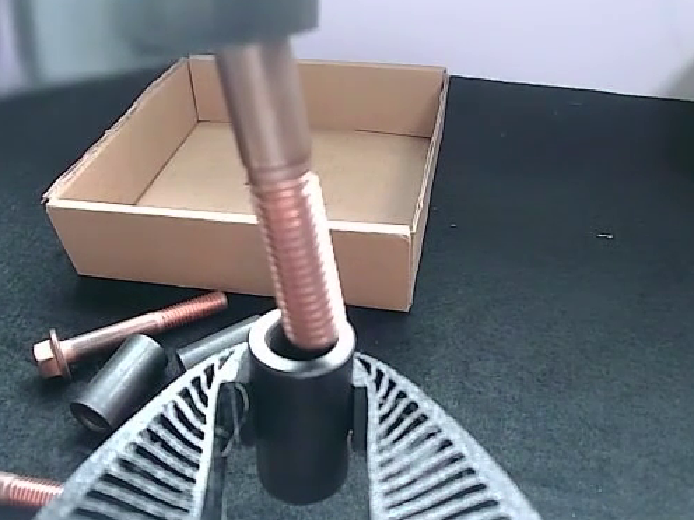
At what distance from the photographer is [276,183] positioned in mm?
93

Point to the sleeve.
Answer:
[301, 441]

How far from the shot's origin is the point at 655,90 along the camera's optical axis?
0.409 metres

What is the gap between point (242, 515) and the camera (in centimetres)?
20.6

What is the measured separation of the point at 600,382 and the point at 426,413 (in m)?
0.157

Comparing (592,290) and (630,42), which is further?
(630,42)

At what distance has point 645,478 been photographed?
212 mm

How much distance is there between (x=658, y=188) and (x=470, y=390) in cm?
17.0

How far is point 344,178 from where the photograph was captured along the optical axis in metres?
0.344

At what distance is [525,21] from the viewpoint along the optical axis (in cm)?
40.6

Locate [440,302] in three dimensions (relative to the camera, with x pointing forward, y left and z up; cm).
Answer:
(27.4, -4.0, -1.8)

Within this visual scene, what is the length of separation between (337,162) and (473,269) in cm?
10.8

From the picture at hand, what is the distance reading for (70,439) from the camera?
227mm

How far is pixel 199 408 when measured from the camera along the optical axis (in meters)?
0.108

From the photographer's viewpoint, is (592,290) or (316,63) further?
(316,63)

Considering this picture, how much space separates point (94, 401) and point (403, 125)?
0.238 metres

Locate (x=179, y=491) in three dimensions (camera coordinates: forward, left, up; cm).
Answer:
(9.1, 2.4, -3.3)

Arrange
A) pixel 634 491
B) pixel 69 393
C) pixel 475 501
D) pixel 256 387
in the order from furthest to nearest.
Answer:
pixel 69 393 > pixel 634 491 > pixel 256 387 > pixel 475 501
